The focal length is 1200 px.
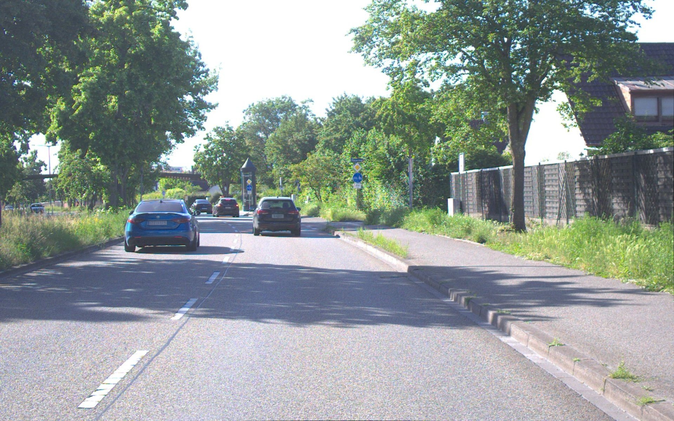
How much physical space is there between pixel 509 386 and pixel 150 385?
9.51 ft

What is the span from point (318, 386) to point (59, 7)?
57.2 feet

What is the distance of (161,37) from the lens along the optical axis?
59.4m

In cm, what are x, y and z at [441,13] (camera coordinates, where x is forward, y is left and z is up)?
(2982, -265, 475)

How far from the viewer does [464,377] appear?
1015 centimetres

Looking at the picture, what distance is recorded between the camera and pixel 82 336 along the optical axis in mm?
12921

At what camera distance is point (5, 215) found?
32.3 metres

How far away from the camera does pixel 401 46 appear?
32.8 metres

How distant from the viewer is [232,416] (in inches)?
328

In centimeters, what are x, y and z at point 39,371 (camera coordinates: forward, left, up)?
(1043, 256, -142)

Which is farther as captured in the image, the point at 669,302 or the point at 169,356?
the point at 669,302

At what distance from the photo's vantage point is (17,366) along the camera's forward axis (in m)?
10.7

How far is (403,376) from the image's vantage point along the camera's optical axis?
1017 centimetres

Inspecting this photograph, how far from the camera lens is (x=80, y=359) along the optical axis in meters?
11.1

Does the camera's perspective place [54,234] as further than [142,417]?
Yes

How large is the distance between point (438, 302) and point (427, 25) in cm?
1351

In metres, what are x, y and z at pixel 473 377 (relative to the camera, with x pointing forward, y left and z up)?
(10.18, -1.17, -1.44)

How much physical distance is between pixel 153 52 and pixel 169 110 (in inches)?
194

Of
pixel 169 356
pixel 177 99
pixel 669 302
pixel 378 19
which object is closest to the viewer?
pixel 169 356

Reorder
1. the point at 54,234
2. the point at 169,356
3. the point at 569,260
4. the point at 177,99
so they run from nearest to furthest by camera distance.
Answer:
the point at 169,356 → the point at 569,260 → the point at 54,234 → the point at 177,99

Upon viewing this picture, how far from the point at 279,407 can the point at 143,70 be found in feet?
168

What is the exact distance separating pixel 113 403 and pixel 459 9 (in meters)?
23.6

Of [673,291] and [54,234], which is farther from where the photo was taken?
[54,234]
